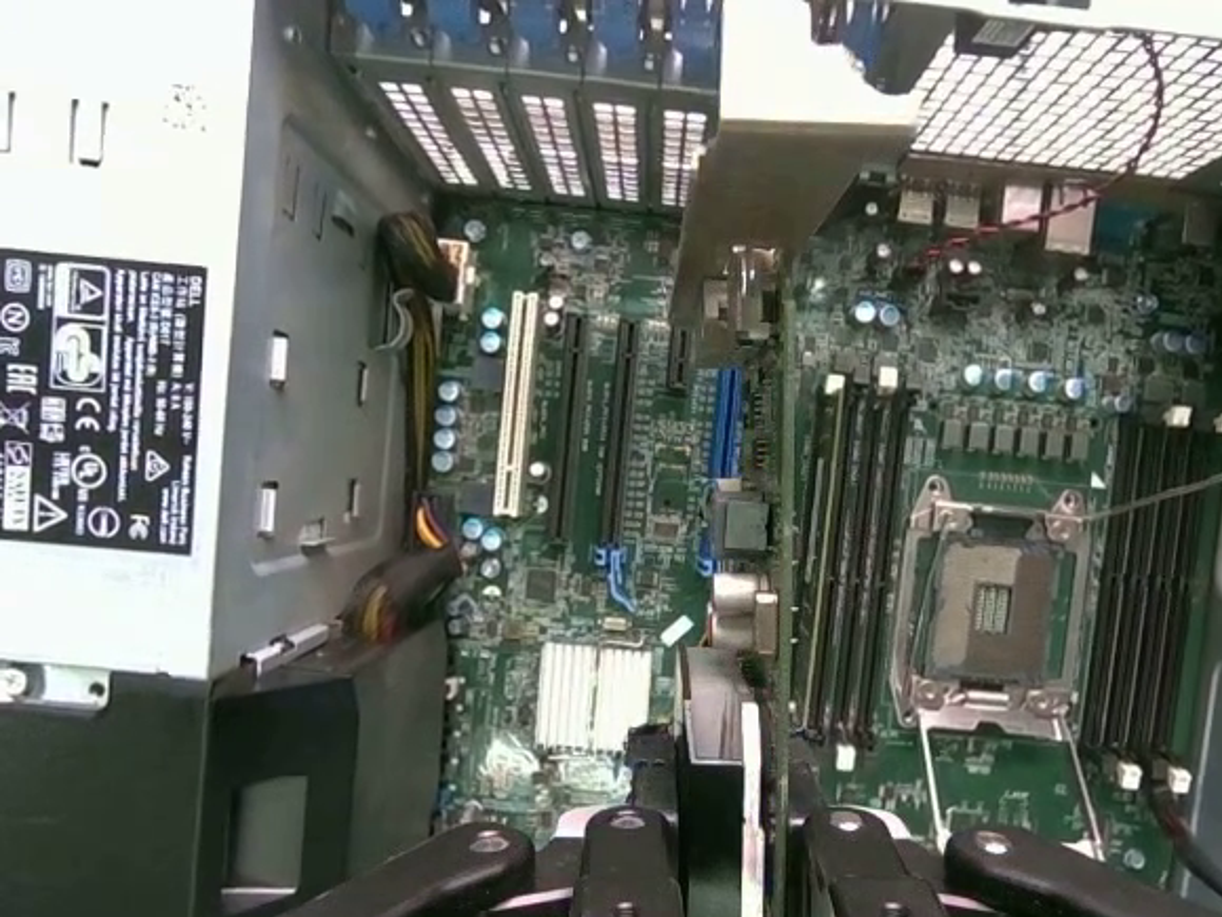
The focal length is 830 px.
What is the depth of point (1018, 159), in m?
0.288
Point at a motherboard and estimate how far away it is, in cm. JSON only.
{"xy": [949, 437], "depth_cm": 32.6}
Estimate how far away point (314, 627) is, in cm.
24.6
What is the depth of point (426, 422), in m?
0.319
